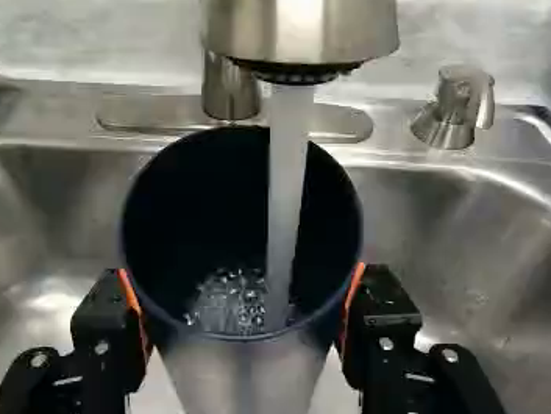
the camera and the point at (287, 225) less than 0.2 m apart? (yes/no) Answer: yes
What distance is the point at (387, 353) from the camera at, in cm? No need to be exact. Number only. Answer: 13
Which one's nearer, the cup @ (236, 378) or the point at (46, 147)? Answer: cup @ (236, 378)
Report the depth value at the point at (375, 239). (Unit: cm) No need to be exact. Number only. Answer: 38
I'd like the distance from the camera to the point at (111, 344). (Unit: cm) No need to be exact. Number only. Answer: 12
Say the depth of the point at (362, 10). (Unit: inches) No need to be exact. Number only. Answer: 3
